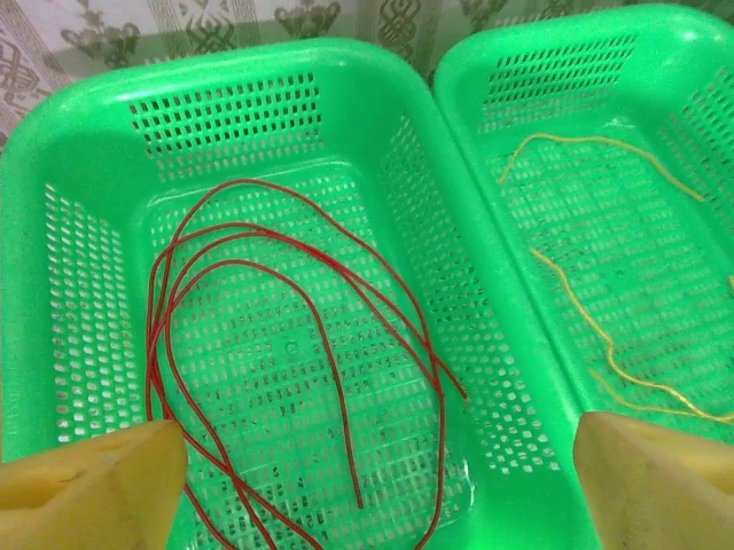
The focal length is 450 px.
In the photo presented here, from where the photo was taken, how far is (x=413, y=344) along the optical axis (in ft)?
1.078

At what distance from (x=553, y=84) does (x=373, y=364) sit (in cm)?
28.3

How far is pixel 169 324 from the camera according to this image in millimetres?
312

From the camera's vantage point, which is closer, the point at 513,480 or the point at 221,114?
the point at 513,480

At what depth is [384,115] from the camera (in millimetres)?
325

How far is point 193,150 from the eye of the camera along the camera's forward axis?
34.0cm

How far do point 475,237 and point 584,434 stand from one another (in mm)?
187

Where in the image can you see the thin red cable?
(151,367)

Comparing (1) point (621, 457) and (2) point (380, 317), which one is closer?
(1) point (621, 457)

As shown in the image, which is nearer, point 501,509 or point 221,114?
point 501,509

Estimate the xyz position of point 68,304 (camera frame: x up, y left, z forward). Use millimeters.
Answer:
(-16, 174, 255)

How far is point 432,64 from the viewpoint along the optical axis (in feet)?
1.270

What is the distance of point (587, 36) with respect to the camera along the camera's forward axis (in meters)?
0.347

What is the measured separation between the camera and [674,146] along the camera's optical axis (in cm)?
39.9

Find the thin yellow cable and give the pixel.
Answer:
(579, 140)

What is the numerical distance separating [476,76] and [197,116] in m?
0.207

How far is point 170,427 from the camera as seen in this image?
0.088 meters

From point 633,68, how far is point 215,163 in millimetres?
367

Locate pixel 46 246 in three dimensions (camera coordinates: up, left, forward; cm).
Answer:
(1.6, 18.4, 25.0)
